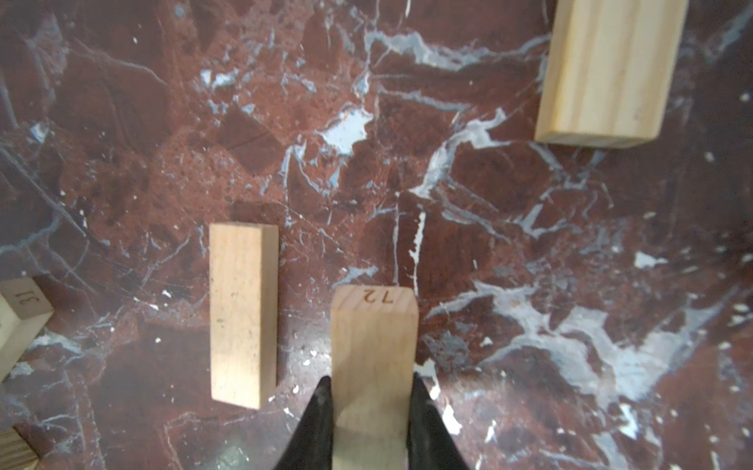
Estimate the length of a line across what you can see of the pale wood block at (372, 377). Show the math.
Real span ≈ 2.4 cm
Opposite edges: (331, 377), (412, 377)
Span in pixels = 412 - 331 = 81 px
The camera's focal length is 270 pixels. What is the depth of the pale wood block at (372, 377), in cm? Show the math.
Distance from the camera = focal length · real span / span in pixels = 270 · 2.4 / 81 = 8.0 cm
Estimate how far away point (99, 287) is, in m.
0.15
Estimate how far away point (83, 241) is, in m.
0.15
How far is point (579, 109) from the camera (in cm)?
8.1
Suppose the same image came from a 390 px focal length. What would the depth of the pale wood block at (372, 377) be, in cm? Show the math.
Distance from the camera = focal length · real span / span in pixels = 390 · 2.4 / 81 = 11.6 cm
